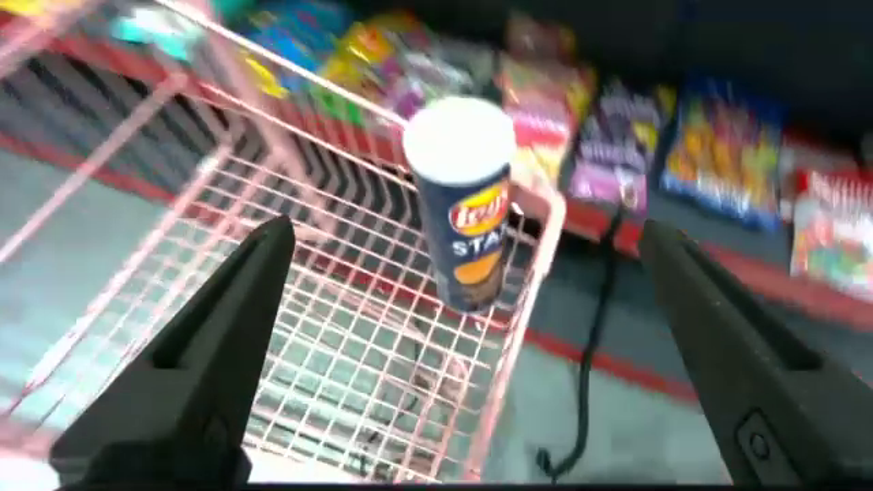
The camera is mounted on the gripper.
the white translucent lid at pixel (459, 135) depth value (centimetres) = 28.8
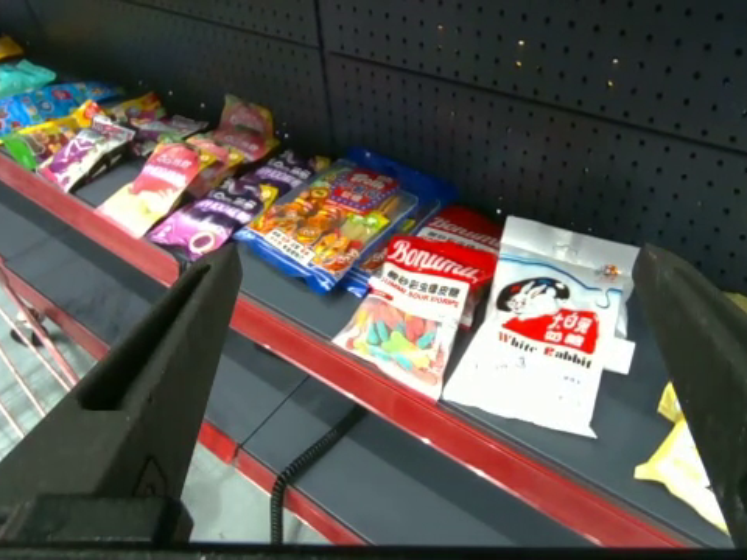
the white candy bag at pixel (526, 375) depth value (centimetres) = 48.6
